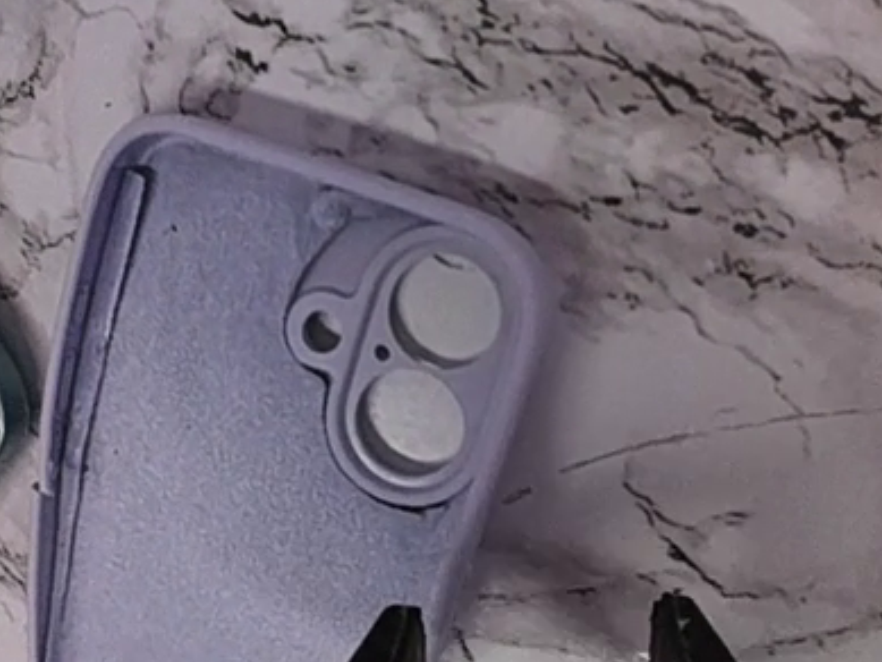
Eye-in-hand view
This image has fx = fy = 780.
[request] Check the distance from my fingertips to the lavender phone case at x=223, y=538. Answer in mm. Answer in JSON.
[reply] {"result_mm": 61}
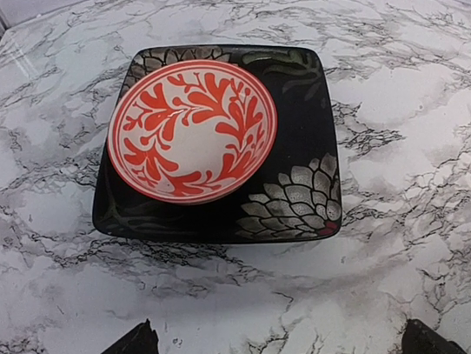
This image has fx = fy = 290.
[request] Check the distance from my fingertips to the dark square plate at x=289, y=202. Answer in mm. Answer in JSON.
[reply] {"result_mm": 142}
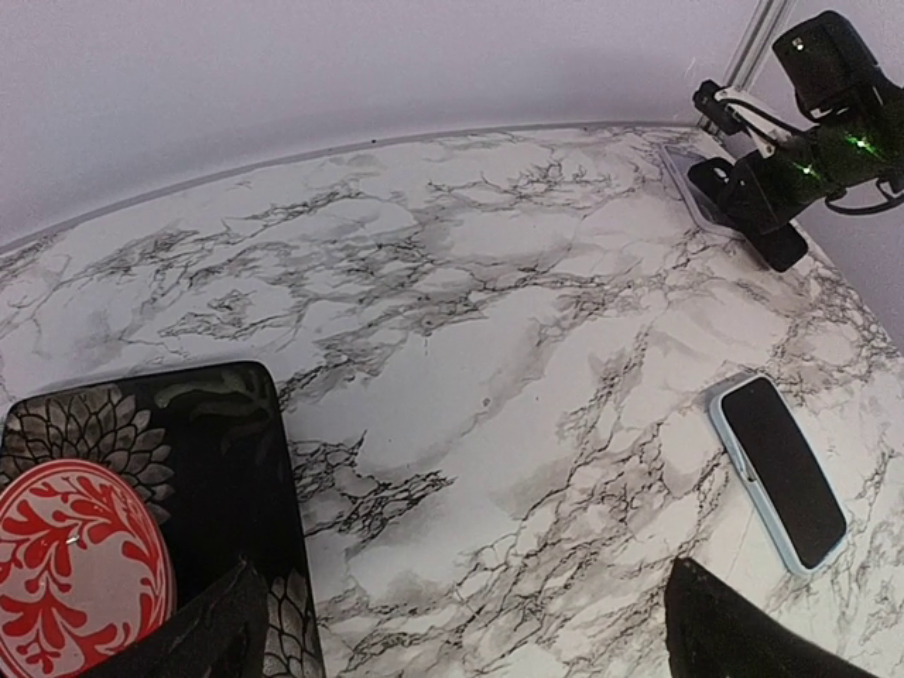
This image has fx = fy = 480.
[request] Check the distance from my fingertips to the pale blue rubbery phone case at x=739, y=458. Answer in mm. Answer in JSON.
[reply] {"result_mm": 275}
